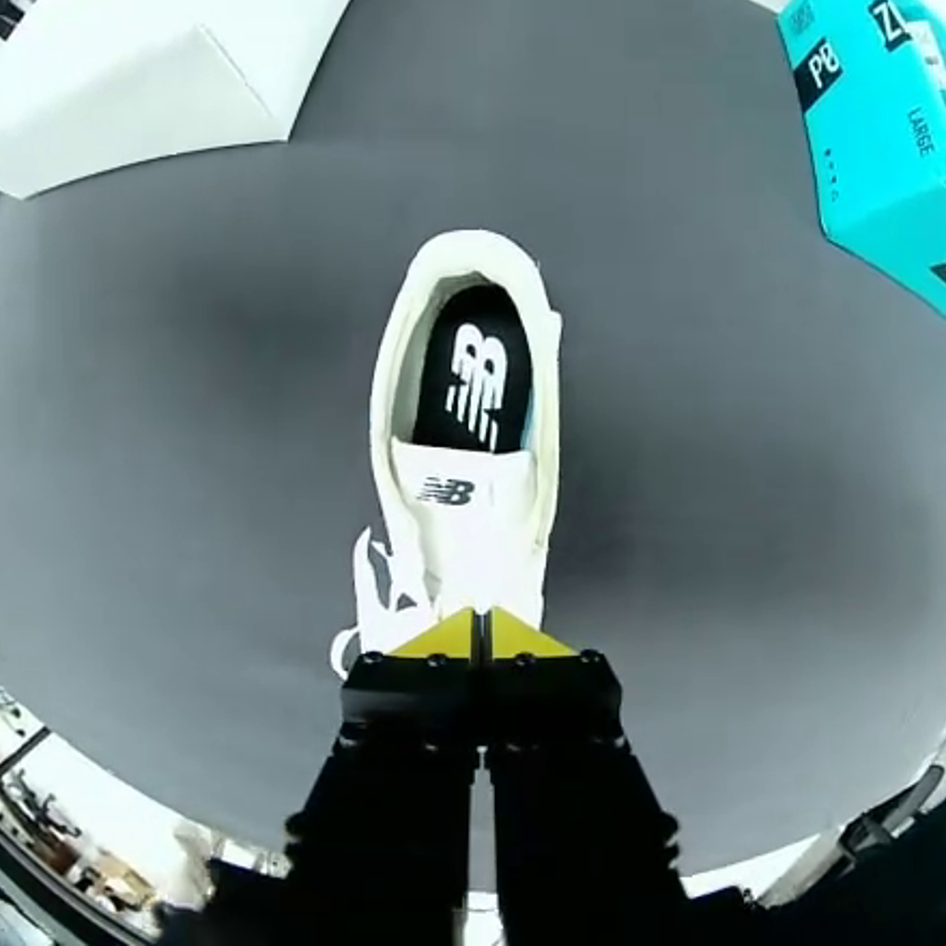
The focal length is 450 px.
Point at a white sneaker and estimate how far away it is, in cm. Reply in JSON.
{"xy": [463, 420], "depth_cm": 22.3}
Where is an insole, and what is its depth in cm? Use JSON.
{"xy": [478, 366], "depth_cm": 21.9}
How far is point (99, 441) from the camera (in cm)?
25.9
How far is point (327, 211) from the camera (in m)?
0.248
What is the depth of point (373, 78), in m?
0.238
